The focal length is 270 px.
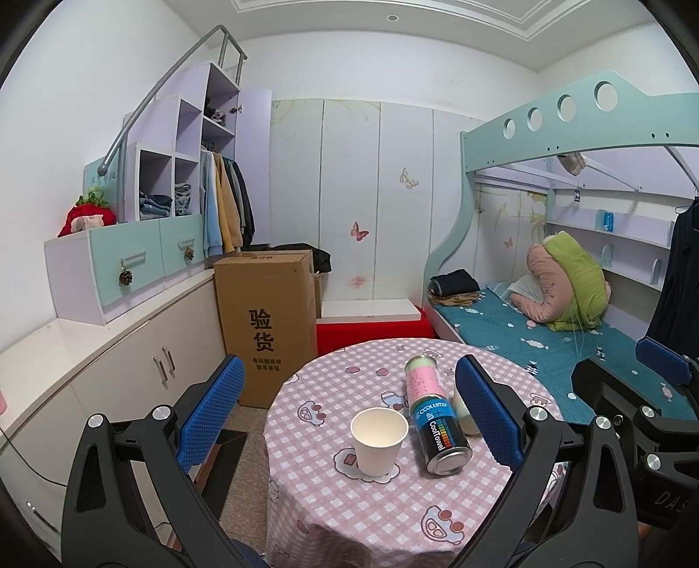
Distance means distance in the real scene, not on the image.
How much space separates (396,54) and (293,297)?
6.360 ft

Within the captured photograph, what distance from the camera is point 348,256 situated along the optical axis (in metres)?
1.869

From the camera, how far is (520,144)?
1.027 meters

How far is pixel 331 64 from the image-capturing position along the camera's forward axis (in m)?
1.488

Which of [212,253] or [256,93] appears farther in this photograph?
[256,93]

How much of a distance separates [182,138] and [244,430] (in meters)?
1.549

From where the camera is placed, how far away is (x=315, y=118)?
1.600 m

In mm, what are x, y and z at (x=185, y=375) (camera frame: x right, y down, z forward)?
(-634, 362, 848)

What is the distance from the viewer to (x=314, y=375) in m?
0.554

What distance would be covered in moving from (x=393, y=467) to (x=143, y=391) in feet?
2.431

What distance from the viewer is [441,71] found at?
1533mm

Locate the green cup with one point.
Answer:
[465, 415]

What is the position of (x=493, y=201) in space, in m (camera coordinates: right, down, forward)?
(1.117, -0.627, 1.805)

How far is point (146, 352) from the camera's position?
2.070ft

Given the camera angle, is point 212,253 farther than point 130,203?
Yes

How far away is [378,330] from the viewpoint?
5.256 feet

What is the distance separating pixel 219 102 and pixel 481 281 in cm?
240.4

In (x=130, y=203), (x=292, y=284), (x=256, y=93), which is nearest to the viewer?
(x=130, y=203)

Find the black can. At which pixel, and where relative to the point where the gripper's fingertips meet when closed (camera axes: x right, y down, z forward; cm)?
(439, 431), offset (12.2, 16.7, 17.9)
